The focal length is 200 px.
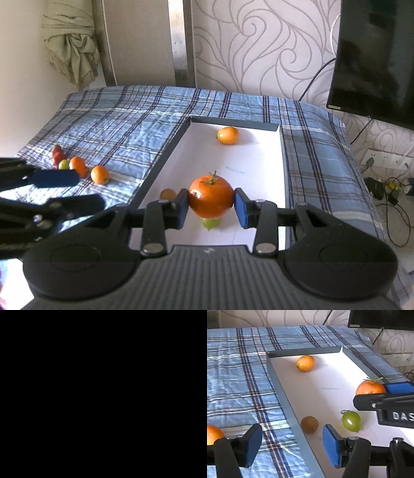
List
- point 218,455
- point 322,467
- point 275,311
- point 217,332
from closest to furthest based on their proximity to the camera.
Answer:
point 218,455 → point 322,467 → point 217,332 → point 275,311

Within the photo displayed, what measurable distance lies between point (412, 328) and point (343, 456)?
91.9 centimetres

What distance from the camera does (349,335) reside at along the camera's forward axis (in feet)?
1.91

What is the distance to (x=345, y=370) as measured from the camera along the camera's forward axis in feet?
1.37

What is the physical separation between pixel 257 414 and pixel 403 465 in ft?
0.84

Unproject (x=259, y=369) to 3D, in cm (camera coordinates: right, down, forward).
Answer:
(-10.3, -5.0, 39.6)

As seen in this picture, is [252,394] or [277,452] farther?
[252,394]

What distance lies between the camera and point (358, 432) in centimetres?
28.7

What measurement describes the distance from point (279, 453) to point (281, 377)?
16.6 centimetres

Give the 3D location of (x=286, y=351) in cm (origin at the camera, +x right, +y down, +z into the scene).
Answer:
(-4.7, -8.4, 38.8)

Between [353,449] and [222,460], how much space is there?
0.196ft

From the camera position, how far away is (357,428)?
0.911 feet

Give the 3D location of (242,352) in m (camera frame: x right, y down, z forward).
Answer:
(-0.156, -0.095, 0.438)

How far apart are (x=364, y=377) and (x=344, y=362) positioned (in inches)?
2.71

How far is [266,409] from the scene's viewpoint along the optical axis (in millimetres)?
311

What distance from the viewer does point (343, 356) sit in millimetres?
428

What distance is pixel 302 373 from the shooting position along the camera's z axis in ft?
1.28

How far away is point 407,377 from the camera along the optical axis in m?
1.14

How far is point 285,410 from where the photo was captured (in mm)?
290

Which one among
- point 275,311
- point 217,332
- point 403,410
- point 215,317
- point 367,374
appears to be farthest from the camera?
point 275,311

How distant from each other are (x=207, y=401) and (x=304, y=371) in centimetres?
19.4

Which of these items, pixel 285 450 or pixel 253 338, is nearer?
pixel 285 450

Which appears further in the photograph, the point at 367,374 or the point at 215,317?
the point at 215,317
